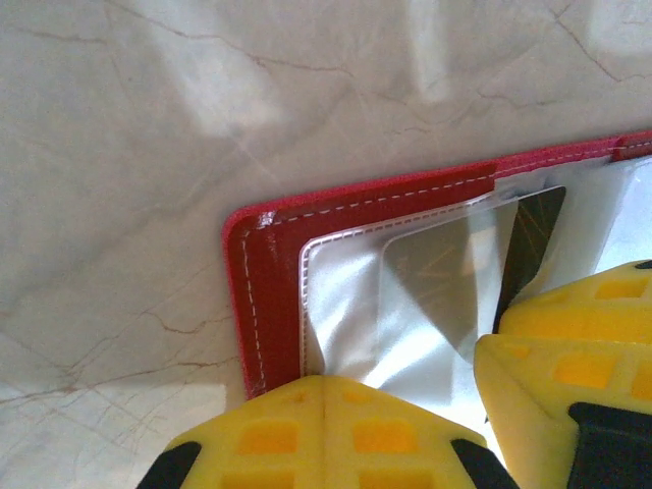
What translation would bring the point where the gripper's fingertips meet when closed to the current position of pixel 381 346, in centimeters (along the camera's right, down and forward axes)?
(1.4, -1.1, 0.2)

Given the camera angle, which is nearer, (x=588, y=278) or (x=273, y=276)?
(x=273, y=276)

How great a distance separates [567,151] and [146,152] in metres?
0.094

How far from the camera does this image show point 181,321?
0.073m

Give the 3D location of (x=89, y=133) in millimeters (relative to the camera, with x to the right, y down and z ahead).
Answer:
(-31, -15, 53)

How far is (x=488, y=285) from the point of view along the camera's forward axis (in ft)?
0.340

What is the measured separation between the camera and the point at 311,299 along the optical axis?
80 millimetres

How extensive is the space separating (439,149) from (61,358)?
0.258ft

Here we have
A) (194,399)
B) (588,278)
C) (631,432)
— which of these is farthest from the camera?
(588,278)

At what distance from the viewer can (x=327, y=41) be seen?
0.201ft

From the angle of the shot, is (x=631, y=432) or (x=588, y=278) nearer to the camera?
(x=631, y=432)

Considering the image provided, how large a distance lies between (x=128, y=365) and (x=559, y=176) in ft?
0.344

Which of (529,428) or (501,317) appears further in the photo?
(501,317)

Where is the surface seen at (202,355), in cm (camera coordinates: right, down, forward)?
(-2.3, 2.1, 7.8)

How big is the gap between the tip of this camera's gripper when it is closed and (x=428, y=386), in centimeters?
3.5

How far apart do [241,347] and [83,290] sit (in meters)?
0.030

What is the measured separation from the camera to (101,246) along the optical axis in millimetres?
60

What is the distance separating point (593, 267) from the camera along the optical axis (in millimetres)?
126

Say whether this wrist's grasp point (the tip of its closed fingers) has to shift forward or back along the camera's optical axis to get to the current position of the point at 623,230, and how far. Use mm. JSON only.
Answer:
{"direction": "forward", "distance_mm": 32}

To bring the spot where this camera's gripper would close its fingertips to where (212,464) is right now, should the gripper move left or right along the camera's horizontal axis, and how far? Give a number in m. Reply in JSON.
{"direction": "left", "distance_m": 0.017}

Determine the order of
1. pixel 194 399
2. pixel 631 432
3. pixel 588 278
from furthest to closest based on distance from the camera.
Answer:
pixel 588 278
pixel 194 399
pixel 631 432

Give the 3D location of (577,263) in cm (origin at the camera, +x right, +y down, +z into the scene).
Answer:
(7.7, 0.5, 11.9)

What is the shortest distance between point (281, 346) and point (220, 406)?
2.1 cm

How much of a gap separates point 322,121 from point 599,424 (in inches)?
2.61

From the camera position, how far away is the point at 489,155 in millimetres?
88

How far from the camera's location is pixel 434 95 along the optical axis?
0.243 ft

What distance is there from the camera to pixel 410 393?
109 mm
